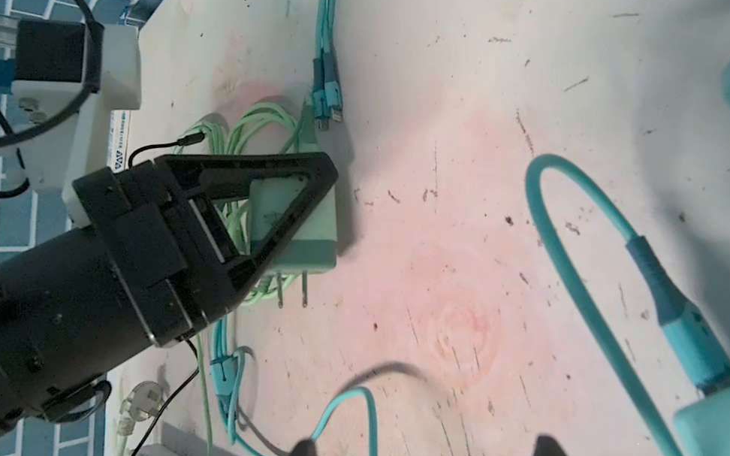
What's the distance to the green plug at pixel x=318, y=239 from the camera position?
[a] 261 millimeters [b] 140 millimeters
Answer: [a]
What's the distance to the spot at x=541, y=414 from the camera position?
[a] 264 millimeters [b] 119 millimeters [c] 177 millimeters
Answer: [c]
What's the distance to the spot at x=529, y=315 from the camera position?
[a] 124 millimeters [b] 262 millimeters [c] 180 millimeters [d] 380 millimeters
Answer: [c]
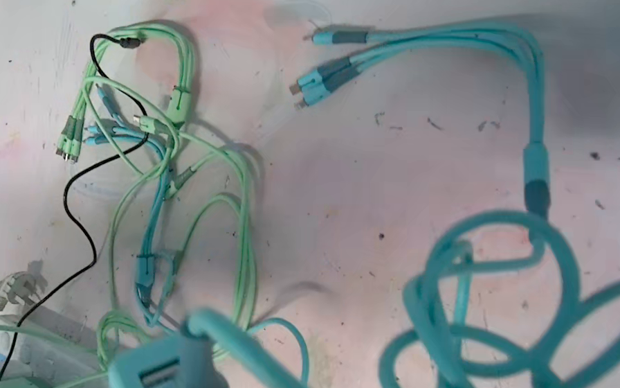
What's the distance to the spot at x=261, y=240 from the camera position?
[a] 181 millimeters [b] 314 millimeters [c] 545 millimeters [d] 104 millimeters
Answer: [b]
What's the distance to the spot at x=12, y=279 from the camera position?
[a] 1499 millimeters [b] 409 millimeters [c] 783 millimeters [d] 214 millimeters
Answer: [b]
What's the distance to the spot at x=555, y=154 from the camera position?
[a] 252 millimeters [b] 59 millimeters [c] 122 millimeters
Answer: [a]
